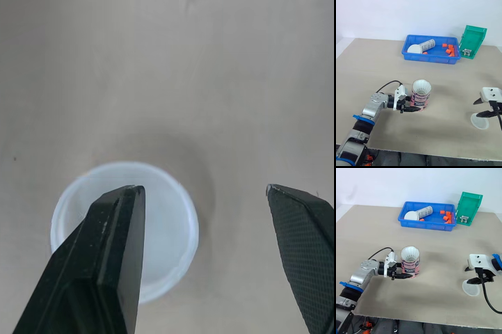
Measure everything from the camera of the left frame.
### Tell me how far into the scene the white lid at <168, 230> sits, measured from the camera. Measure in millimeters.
Maybe 129 mm.

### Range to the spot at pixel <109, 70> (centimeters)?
Looks like 13.3 cm.

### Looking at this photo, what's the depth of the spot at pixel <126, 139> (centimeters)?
Close to 13.4 cm.

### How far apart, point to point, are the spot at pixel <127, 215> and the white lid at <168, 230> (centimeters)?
Straight line: 5.9 cm.

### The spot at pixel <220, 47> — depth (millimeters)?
I'd say 131 mm.

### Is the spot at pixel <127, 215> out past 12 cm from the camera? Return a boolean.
False

